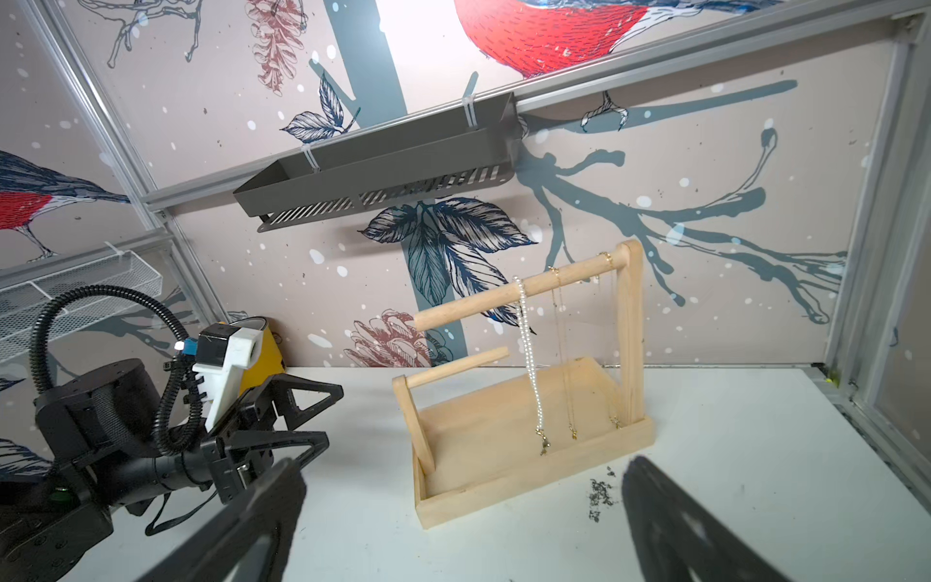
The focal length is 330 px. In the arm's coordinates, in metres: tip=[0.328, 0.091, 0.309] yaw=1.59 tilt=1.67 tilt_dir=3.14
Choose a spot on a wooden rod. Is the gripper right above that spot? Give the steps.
Wooden rod: at (444, 314)
Going straight down, the gripper lands: below the image
Gap right in the image ≈ -0.029 m
Gap up in the image ≈ 0.213 m
Image right, in the arm's axes = (cos(yaw), sin(yaw)) = (cos(1.59), sin(1.59)) = (-0.019, 1.000)
Image up, in the arm's axes = (-sin(yaw), cos(yaw)) = (-1.000, -0.019)
Move = gap right × image right + gap up × image up = -0.029 × (-0.019, 1.000) + 0.213 × (-1.000, -0.019) = (-0.212, -0.033) m
Target = tip + move = (0.328, 0.091) + (-0.212, -0.033) = (0.116, 0.058) m
Length of the move = √((-0.212)² + (-0.033)²) = 0.215 m
Lined up (within 0.02 m)? 0.215 ≥ 0.02, so no
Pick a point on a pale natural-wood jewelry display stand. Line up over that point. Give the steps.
Pale natural-wood jewelry display stand: at (480, 461)
Going straight down, the gripper lands: below the image
Gap right in the image ≈ -0.036 m
Gap up in the image ≈ 0.271 m
Image right, in the arm's axes = (cos(yaw), sin(yaw)) = (cos(1.59), sin(1.59)) = (-0.019, 1.000)
Image up, in the arm's axes = (-sin(yaw), cos(yaw)) = (-1.000, -0.019)
Move = gap right × image right + gap up × image up = -0.036 × (-0.019, 1.000) + 0.271 × (-1.000, -0.019) = (-0.270, -0.041) m
Target = tip + move = (0.328, 0.091) + (-0.270, -0.041) = (0.058, 0.050) m
Length of the move = √((-0.270)² + (-0.041)²) = 0.273 m
Lined up to begin with (within 0.02 m)? 0.273 ≥ 0.02, so no
